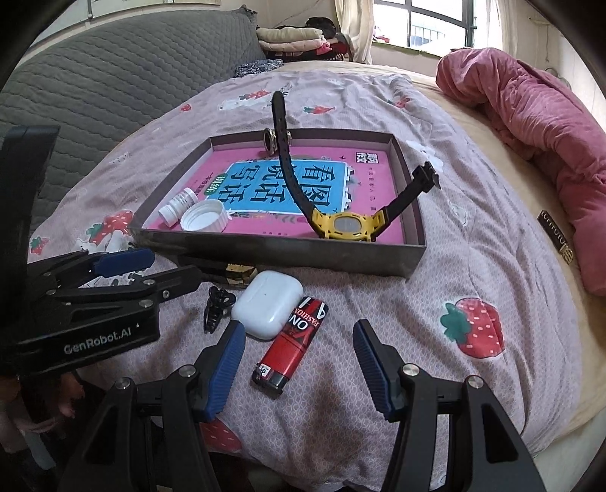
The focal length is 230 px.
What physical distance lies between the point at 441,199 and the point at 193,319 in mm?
295

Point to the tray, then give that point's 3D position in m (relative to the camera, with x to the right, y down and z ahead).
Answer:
(273,250), at (-0.022, -0.012, 0.188)

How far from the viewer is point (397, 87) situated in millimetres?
513

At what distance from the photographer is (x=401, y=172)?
9.58 inches

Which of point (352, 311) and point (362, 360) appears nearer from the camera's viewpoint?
point (362, 360)

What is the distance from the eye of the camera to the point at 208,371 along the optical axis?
0.078 metres

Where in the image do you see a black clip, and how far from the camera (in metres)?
(216,307), 0.179 metres

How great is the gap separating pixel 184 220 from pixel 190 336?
0.407 ft

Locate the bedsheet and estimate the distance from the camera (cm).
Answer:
(436,273), 18.1 cm

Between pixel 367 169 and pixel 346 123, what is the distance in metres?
0.199

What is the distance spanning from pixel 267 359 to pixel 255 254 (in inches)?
3.56

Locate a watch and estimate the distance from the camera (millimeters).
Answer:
[347,225], 192 millimeters

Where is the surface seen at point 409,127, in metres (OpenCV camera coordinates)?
(0.230, -0.292, 0.390)

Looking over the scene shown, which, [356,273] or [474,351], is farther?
[356,273]

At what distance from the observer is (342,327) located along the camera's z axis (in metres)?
0.169

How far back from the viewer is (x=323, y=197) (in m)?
0.245

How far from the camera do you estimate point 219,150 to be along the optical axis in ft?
1.153

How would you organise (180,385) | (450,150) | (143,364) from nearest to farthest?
(180,385) < (143,364) < (450,150)

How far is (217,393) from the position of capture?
0.074 meters

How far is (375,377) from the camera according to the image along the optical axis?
84 mm

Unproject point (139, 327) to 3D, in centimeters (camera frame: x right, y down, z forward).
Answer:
(-7.2, 2.8, 8.3)
